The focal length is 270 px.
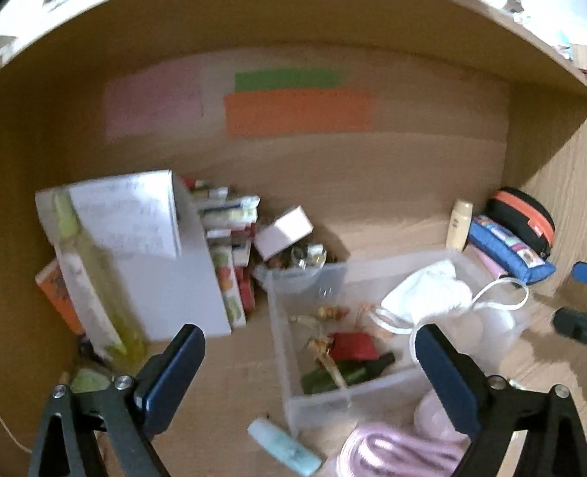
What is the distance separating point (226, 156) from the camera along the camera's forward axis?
1.123 ft

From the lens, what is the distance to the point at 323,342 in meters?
0.236

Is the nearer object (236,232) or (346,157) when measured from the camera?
(236,232)

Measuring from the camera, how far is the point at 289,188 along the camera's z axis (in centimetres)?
37.8

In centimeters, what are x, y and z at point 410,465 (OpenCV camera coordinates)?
(8.9, 17.7, 13.4)

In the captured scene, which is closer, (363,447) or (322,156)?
(363,447)

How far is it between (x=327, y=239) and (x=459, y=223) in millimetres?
238

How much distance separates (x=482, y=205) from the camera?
44.3 centimetres

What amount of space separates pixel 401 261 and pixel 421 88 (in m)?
0.274

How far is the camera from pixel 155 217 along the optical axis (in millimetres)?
189

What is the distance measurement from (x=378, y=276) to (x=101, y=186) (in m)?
0.316

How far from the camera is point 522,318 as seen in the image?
0.189 metres

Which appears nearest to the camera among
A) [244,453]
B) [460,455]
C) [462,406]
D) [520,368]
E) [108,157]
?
[462,406]

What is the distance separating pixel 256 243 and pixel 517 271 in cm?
39.0

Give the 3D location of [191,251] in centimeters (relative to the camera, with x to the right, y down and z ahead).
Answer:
(-10.4, 1.2, 25.4)

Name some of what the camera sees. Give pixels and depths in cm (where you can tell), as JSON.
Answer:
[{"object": "wooden bench", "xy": [233, 387], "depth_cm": 24.0}, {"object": "pink cable", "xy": [400, 465]}]

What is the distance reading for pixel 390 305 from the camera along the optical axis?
31.5 cm

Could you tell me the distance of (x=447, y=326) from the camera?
8.07 inches
